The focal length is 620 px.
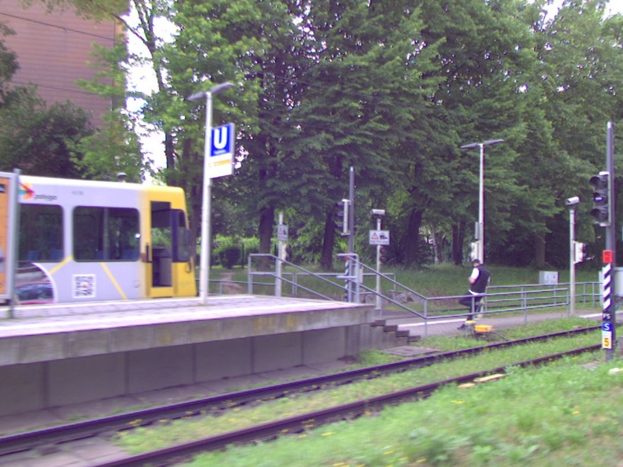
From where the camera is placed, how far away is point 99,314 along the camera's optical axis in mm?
9329

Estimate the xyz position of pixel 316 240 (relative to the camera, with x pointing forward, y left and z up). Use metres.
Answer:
(30.76, -0.21, -0.33)

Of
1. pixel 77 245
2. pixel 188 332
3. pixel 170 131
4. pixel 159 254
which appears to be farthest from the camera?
pixel 170 131

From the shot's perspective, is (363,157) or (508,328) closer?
(508,328)

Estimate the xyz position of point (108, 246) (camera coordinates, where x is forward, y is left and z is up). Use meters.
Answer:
(15.25, 5.10, -0.31)

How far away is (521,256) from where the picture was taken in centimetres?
4560

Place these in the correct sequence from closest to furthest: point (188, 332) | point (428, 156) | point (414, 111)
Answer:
point (188, 332)
point (414, 111)
point (428, 156)

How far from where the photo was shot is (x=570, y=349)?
491 inches

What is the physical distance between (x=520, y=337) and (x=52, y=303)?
991cm

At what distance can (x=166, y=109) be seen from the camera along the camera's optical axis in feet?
65.0

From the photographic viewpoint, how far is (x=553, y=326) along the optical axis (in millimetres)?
16852

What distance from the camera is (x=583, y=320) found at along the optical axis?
17.8 metres

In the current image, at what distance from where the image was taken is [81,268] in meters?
12.5

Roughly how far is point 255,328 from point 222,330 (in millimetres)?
666

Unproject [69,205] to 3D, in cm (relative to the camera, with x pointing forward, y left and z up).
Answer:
(1240, 495, 56)

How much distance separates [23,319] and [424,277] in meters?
21.6

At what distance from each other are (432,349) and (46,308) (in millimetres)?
7459

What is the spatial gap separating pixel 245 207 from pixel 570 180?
17424mm

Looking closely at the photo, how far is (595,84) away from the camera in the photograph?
36.9 metres

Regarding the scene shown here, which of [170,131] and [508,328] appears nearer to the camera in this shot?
[508,328]

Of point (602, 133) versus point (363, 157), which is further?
point (602, 133)

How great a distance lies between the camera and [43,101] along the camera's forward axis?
27654mm

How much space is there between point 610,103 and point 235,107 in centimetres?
2719
